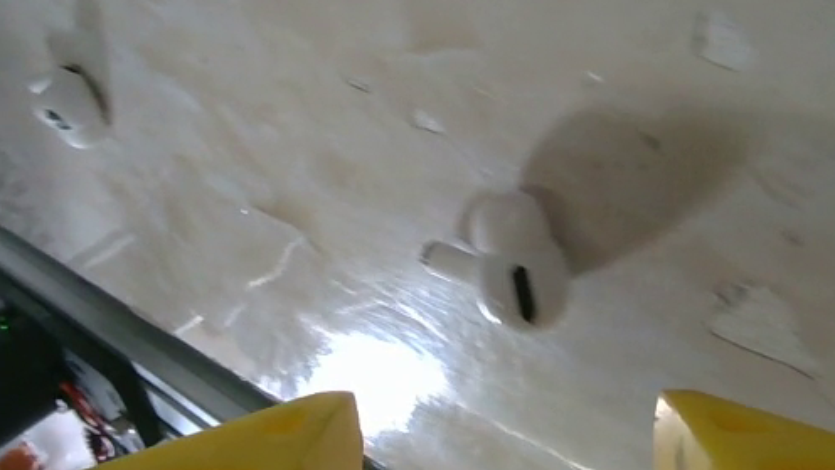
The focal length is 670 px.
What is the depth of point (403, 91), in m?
0.117
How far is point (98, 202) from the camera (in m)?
0.234
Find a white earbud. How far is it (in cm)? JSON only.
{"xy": [512, 261], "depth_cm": 10.8}
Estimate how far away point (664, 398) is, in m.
0.087
